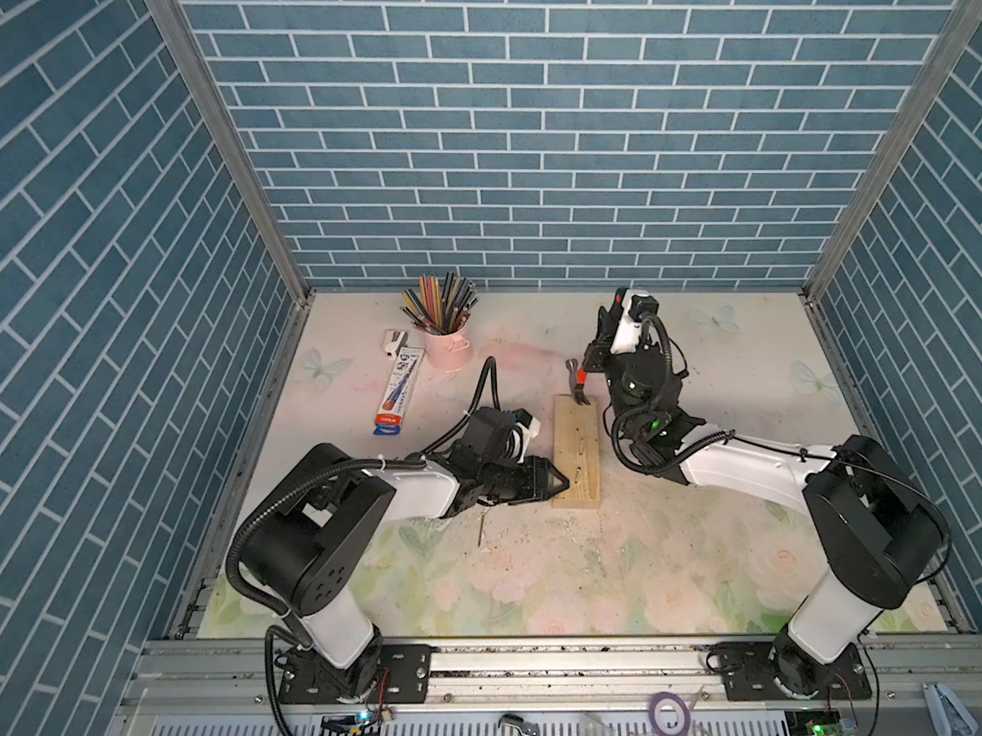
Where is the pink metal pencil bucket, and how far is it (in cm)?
(447, 353), 103.2 cm
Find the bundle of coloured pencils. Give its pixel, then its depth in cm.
(434, 305), 104.4 cm
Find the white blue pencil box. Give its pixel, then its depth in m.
(390, 413), 1.009 m
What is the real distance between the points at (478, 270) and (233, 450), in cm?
61.1
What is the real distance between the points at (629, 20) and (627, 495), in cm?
76.7
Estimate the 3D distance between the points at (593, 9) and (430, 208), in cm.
47.6
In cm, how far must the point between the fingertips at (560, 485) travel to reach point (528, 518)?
7.5
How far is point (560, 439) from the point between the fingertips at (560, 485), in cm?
8.5
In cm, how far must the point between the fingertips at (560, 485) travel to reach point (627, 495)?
12.2
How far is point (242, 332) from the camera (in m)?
1.044
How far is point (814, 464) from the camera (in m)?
0.515
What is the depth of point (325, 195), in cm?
107.6
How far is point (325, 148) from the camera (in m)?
0.998
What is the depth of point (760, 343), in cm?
115.4
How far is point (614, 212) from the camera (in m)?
1.113
